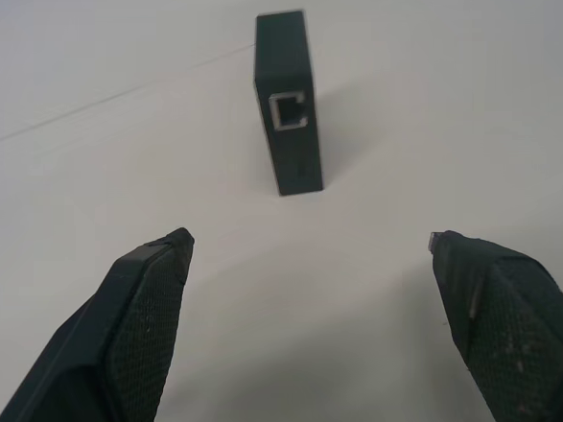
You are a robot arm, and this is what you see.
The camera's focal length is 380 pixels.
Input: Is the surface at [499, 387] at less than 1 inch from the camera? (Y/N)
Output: N
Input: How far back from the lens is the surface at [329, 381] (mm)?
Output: 95 millimeters
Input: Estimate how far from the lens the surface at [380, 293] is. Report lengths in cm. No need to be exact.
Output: 11 centimeters
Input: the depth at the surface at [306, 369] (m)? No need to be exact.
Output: 0.10 meters
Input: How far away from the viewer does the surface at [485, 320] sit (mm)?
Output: 73 millimeters
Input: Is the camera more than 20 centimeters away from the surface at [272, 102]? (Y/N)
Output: N
